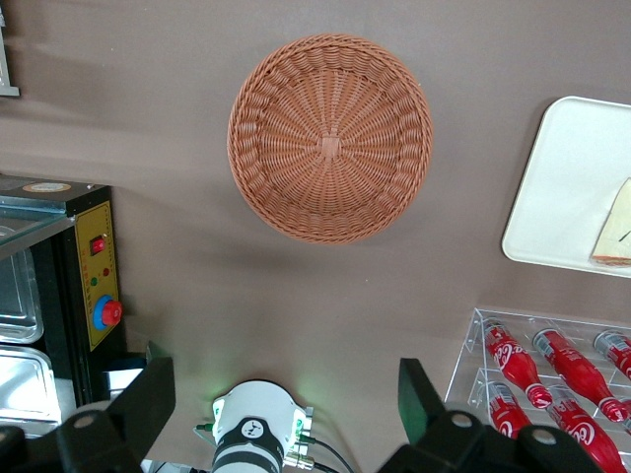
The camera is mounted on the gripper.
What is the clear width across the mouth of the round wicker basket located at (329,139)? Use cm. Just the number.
27.4

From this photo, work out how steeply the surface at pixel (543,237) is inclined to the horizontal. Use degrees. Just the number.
0

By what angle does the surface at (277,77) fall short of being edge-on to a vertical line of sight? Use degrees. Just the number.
38

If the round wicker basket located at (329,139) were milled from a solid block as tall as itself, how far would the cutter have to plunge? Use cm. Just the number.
4.5

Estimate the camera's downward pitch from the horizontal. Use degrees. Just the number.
71

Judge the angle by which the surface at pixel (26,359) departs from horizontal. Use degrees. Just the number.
8

